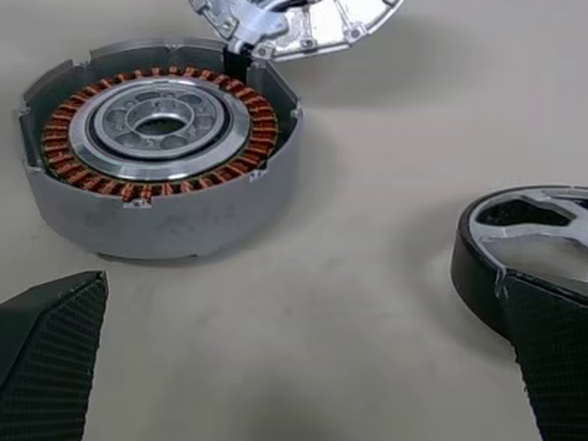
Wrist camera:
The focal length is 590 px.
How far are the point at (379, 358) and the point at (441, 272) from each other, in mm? ~38 millimeters
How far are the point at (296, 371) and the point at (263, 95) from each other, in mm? ~108 millimeters
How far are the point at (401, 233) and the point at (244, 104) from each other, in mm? ~69 millimeters
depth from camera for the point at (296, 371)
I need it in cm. ~14.8 centimeters
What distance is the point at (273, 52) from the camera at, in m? ~0.214 meters
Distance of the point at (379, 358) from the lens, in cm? ~15.3 centimeters
